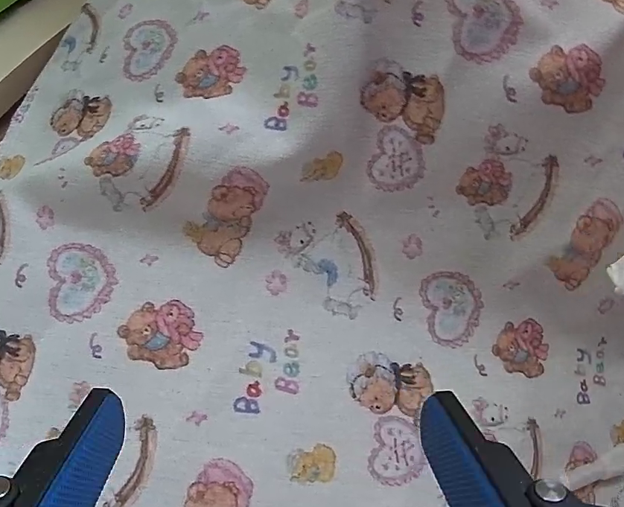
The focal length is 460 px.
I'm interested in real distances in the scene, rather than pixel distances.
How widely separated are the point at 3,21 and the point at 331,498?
38.2 cm

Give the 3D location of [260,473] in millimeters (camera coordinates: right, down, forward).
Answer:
(-18, 81, 155)

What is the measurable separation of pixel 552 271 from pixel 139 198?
19.2cm

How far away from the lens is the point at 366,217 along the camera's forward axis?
20.6 centimetres

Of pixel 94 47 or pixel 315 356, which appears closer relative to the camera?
pixel 315 356

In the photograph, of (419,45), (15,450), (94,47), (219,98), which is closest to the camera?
(15,450)

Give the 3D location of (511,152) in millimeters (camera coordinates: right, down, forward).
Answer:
(85, -43, 179)

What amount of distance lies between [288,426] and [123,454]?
64 millimetres

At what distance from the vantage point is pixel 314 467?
160 millimetres

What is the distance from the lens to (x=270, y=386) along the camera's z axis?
17.5 centimetres

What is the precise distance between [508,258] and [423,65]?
0.313 ft

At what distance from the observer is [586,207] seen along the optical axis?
178mm

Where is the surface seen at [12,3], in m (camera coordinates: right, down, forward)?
(-0.223, -0.198, 0.257)

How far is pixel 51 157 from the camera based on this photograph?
0.187 meters

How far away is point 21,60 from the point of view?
0.776ft

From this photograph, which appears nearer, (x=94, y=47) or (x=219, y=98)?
(x=219, y=98)

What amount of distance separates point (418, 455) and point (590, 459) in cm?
9.8

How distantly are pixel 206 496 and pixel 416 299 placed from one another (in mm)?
125

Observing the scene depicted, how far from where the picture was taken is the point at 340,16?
16.7cm

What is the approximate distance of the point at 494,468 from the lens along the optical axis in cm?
7.8

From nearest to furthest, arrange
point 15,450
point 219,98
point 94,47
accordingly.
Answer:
point 15,450 → point 219,98 → point 94,47

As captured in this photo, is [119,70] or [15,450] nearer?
[15,450]

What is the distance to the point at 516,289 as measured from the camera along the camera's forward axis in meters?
0.205
